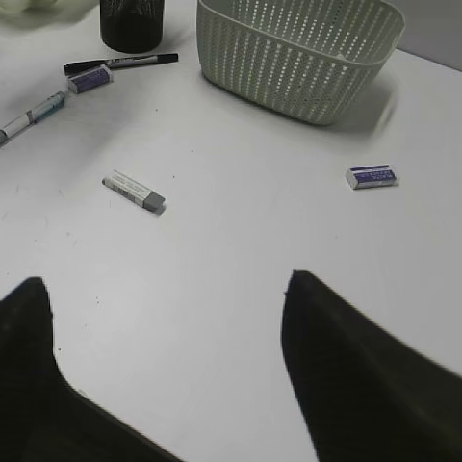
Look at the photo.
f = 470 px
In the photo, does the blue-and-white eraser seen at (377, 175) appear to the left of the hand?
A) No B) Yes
A
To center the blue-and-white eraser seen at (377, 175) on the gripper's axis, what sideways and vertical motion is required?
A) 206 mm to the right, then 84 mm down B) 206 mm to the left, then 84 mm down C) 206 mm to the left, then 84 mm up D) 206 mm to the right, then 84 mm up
A
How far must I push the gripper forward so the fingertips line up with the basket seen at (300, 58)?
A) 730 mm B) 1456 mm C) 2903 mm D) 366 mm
D
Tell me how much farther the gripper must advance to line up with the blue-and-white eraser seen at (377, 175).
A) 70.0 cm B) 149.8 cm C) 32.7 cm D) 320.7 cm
C
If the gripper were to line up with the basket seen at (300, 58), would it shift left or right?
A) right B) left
A
